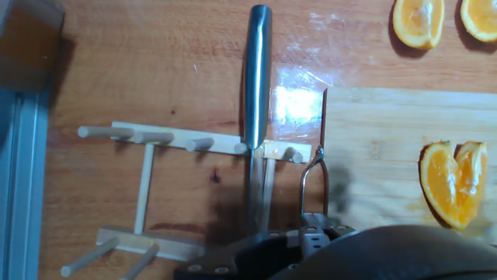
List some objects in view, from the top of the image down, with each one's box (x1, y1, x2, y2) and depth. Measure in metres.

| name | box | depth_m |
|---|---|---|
| orange slice | [393, 0, 444, 50] | 0.348 |
| wooden cutting board | [324, 87, 497, 242] | 0.362 |
| wooden rack with pegs | [61, 121, 311, 279] | 0.369 |
| orange slice | [420, 142, 487, 230] | 0.331 |

